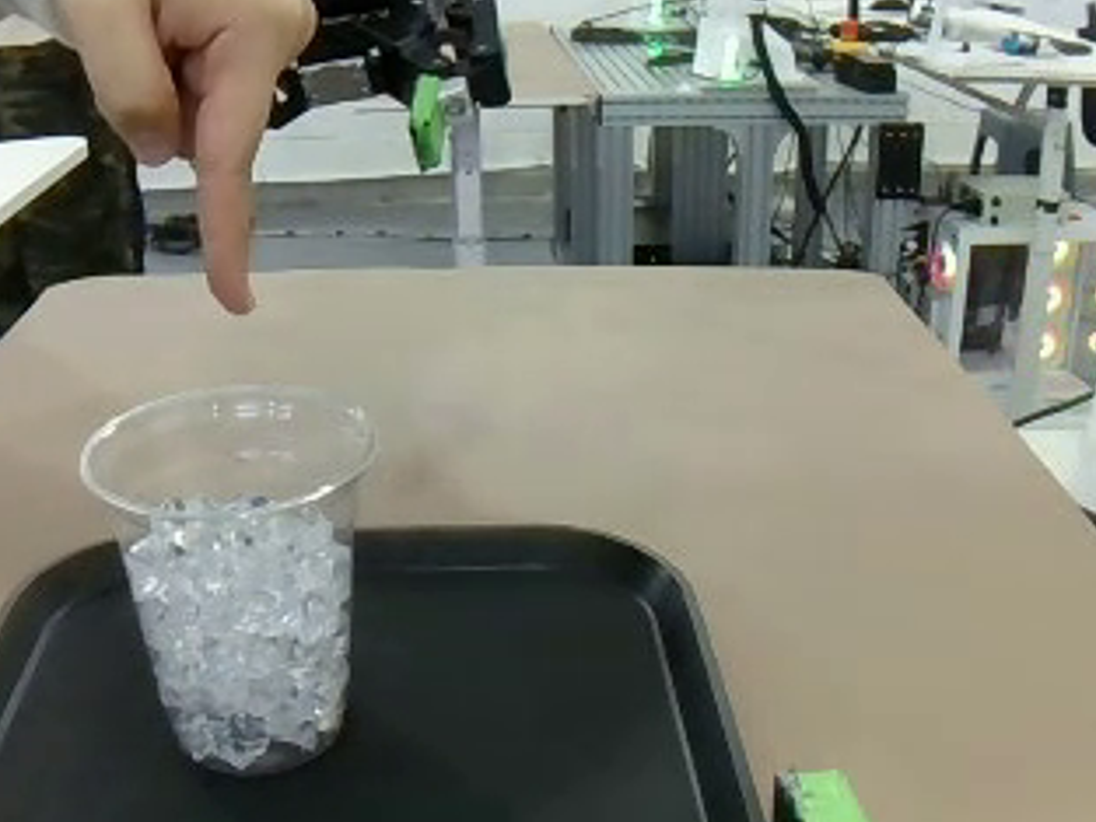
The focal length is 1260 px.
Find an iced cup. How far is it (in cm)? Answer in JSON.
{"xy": [243, 536], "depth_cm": 36.6}
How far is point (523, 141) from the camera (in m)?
3.781
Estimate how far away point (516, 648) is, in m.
0.467
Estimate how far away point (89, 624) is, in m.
0.484
